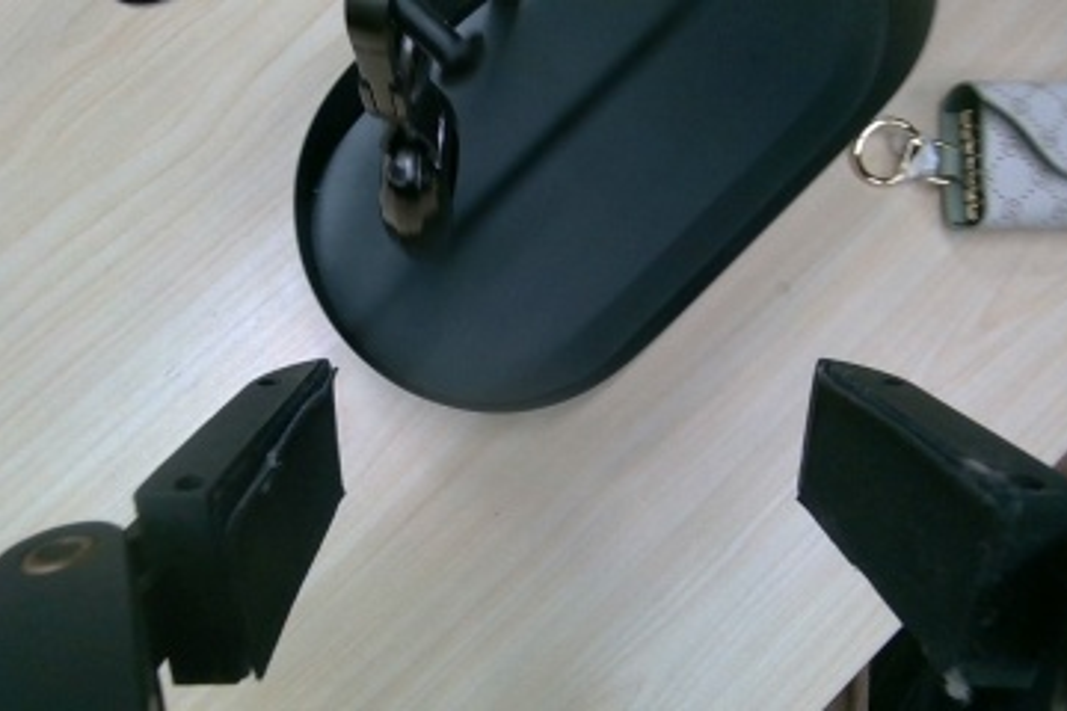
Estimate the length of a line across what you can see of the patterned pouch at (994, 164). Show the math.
True size ≈ 5.9 cm
Opposite edges: (994, 84), (994, 226)
Size in pixels = 226 − 84 = 142 px
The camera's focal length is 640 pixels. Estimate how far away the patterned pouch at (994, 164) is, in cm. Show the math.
Distance from the camera = focal length × true size / size in pixels = 640 × 5.9 / 142 = 26.6 cm
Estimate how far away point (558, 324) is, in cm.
27.1
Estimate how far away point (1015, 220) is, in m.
0.28
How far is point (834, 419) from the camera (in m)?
0.09
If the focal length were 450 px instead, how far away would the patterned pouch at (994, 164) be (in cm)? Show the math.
Distance from the camera = focal length × true size / size in pixels = 450 × 5.9 / 142 = 18.7 cm
